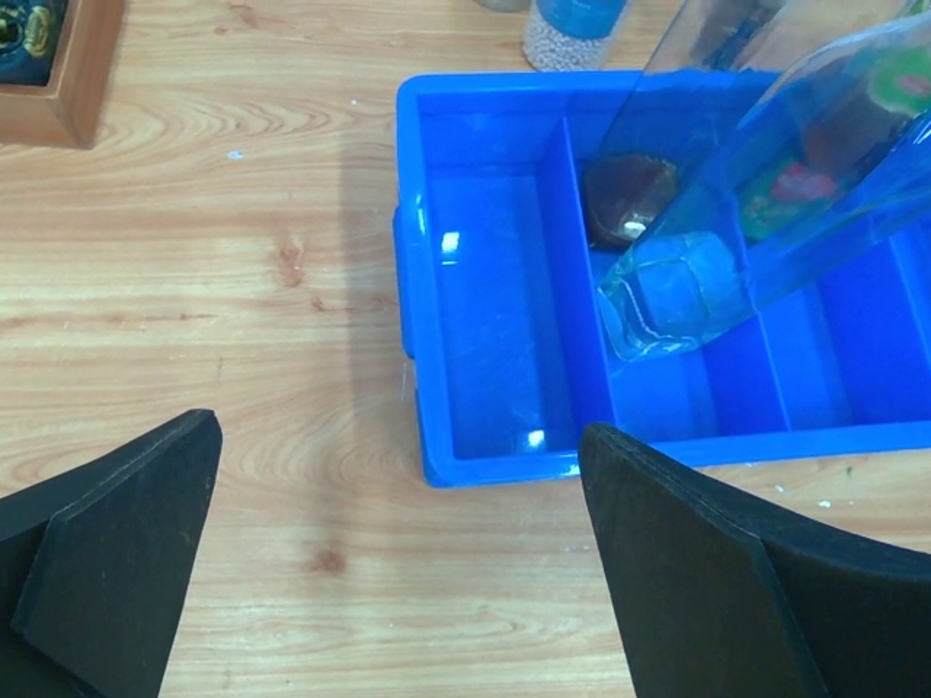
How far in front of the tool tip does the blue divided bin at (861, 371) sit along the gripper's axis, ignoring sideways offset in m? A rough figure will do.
0.14

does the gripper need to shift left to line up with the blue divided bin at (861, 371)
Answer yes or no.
No.

